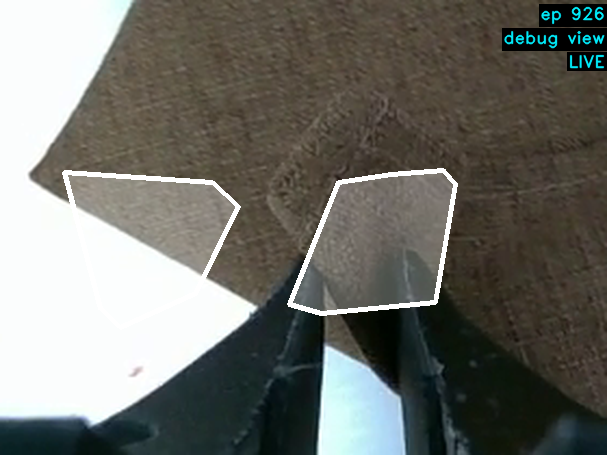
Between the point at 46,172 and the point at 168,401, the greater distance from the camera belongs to the point at 46,172.
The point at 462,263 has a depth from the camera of 0.177 metres.
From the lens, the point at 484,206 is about 0.176 metres away.
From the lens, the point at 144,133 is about 0.182 metres away.
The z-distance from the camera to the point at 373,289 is 0.161 metres.
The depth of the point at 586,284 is 0.175 metres.
